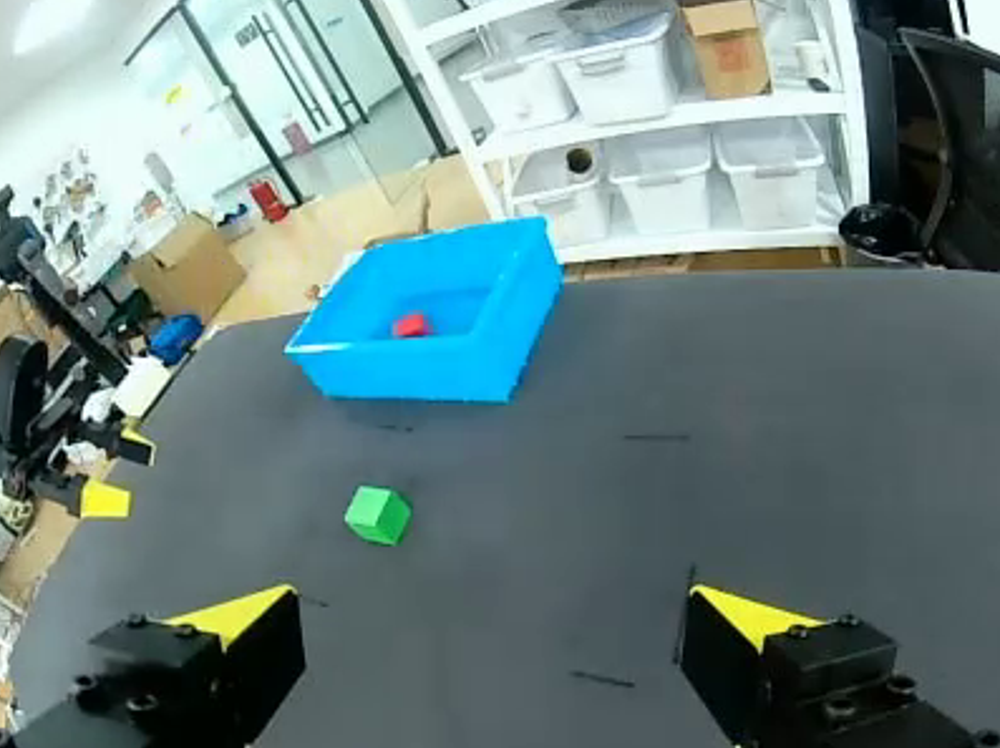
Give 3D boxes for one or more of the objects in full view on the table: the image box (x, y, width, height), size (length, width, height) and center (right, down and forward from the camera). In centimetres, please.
green cube: [345, 486, 66, 61], [3.7, 3.3, 2.6], [-8.4, 10.3, 36.1] cm

